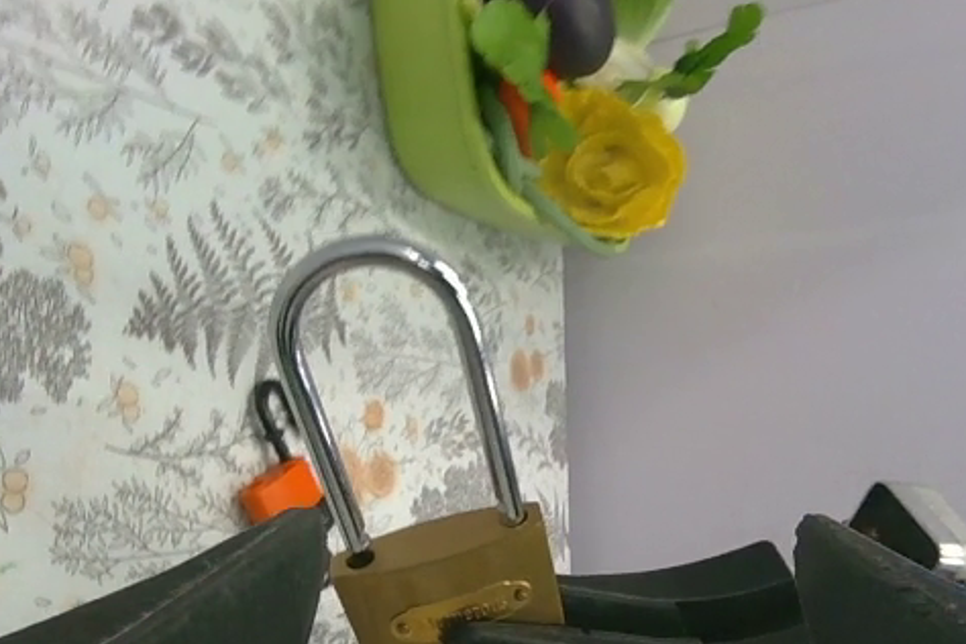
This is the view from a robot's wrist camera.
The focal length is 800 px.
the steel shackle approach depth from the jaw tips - 51mm.
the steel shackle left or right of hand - Left.
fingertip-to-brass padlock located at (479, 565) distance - 63mm.
